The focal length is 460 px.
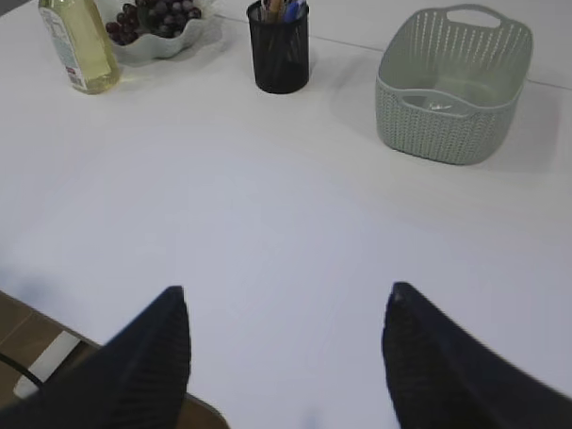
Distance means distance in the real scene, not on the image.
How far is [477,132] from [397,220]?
12.6cm

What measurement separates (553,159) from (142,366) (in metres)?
0.565

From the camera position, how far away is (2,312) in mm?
1099

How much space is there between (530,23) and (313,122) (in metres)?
0.423

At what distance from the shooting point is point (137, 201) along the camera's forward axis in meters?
0.526

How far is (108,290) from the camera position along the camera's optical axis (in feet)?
1.469

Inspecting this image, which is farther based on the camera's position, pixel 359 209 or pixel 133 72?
pixel 133 72

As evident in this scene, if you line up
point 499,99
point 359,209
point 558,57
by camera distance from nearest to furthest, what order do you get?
point 359,209
point 499,99
point 558,57

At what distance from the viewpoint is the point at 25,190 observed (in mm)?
548

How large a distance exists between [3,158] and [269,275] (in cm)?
39.1

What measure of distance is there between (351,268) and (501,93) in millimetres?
341

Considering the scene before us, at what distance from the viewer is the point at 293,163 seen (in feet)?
1.819

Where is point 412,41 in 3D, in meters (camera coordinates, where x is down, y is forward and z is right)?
(-0.229, 0.604, 0.166)

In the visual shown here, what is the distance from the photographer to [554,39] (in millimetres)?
700

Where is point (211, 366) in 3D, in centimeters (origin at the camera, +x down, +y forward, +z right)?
(12.6, 39.2, -6.2)

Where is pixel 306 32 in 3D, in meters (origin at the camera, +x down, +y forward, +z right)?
(-0.243, 0.612, 0.028)

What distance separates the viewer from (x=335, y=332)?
0.406m

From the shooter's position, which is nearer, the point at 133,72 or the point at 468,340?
the point at 468,340

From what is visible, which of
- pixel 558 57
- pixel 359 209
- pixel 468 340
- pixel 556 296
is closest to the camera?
pixel 468 340

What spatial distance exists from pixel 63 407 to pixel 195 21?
71.9 centimetres

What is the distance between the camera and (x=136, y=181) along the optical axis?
1.796 ft

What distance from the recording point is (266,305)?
0.428m

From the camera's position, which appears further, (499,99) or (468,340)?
(499,99)
